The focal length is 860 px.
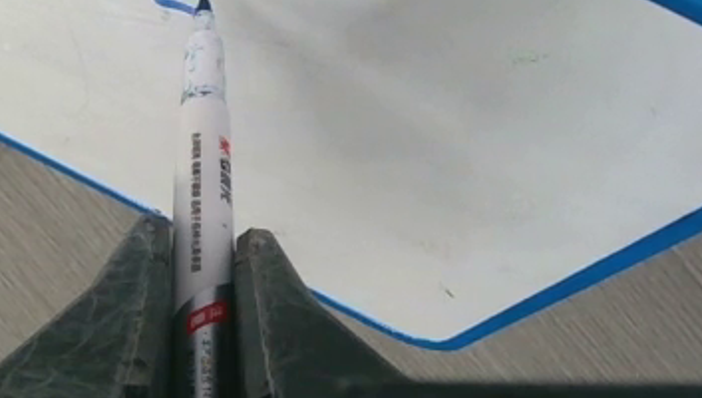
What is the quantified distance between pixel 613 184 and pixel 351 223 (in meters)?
0.090

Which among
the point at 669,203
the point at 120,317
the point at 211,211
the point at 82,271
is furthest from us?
the point at 82,271

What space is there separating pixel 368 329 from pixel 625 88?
210 millimetres

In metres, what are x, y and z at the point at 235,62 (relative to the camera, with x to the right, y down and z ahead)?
(-0.030, -0.035, 0.217)

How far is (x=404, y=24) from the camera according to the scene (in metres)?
0.183

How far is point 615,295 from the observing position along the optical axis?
0.370 meters

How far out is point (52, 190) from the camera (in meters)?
0.344

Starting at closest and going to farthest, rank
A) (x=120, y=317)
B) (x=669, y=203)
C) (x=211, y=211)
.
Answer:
(x=120, y=317)
(x=211, y=211)
(x=669, y=203)

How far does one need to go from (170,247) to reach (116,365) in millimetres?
48

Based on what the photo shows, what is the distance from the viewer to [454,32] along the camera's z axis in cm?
18.0

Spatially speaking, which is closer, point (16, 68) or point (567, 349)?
point (16, 68)

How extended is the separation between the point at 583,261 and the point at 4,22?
0.580 feet

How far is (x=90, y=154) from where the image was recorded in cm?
30.3

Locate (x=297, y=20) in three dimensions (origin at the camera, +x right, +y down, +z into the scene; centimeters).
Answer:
(-1.3, -4.1, 19.5)

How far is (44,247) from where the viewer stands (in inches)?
13.79

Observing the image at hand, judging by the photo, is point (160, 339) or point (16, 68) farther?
point (16, 68)

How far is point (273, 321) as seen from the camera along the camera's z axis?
0.100 m

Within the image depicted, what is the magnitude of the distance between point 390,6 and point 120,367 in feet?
0.376

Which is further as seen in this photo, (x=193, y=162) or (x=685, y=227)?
(x=685, y=227)

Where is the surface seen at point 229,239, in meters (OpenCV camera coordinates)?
(-0.019, 0.006, 0.135)

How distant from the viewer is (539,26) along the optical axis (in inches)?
6.71

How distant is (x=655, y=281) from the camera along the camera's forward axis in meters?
0.370

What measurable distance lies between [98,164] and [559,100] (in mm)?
182
